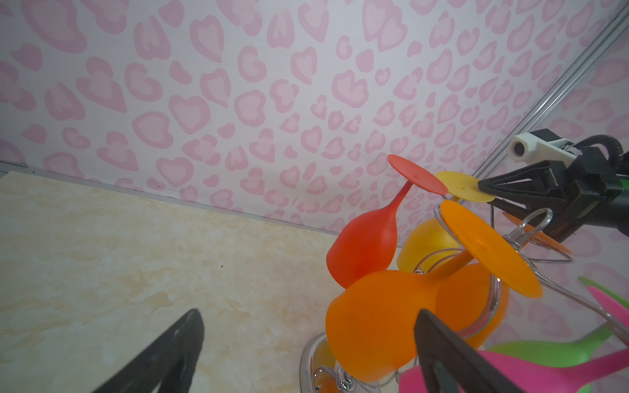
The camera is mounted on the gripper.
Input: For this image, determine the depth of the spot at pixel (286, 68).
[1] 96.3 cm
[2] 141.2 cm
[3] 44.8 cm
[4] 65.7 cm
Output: [3]
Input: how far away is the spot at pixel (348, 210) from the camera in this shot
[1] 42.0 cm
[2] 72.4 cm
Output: [2]
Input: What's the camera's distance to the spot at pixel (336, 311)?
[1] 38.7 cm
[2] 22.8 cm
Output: [2]
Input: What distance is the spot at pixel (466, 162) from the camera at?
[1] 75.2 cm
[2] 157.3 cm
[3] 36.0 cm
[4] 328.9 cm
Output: [1]
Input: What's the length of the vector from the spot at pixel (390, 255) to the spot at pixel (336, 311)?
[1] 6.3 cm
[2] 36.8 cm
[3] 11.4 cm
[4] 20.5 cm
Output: [3]
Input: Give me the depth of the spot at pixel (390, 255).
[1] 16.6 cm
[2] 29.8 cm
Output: [2]
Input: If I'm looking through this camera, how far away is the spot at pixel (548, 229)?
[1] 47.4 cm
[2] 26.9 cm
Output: [2]
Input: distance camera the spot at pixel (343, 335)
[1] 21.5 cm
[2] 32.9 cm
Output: [1]
